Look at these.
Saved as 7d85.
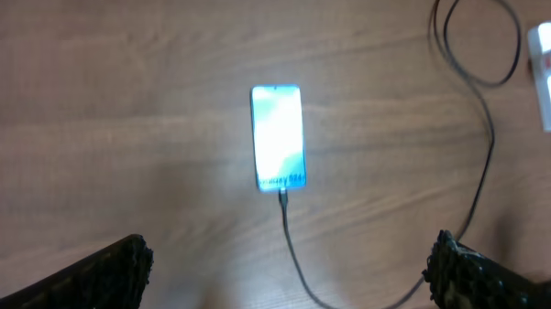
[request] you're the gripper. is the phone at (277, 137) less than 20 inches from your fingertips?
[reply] Yes.
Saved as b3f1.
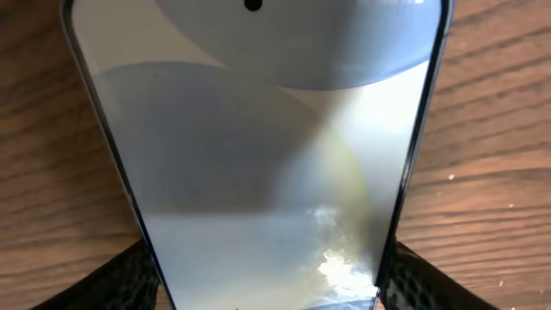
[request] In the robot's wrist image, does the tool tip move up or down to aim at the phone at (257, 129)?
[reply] Up in the wrist-cam view.
